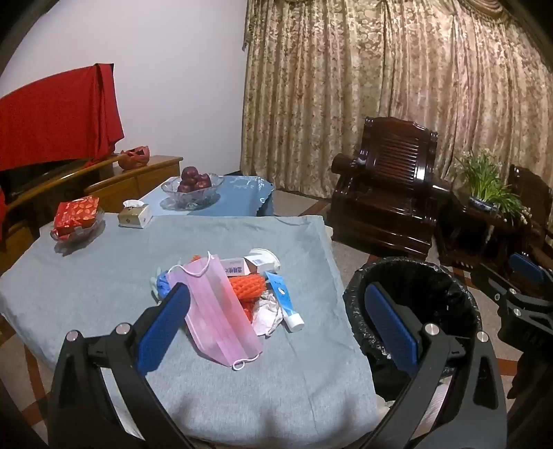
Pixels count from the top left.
(1) How much more remote from the camera is the tissue box @ [134, 214] than the grey cloth @ [103, 276], in centimeters? A rough figure will do.
Solution: by 20 centimeters
(2) Find the distance between the point at [210, 103] and the grey cloth @ [103, 276]. (in centimeters) A rough figure will do.
Solution: It comes to 221 centimeters.
(3) Camera distance of the pink face mask @ [221, 311], in centimeters? A rough figure will do.
Solution: The camera is 29 centimeters from the pink face mask @ [221, 311].
(4) What's the range from the camera to the point at [368, 231], in centimeters? A rough figure will do.
Solution: Around 136 centimeters.
(5) For the point at [210, 103] and the blue-and-white tube @ [284, 299], which is farther from the camera?
Solution: Probably the point at [210, 103].
(6) What's the z-distance of the point at [238, 69] from the camera, in centimeters? A rough figure will do.
Solution: 211 centimeters, roughly.
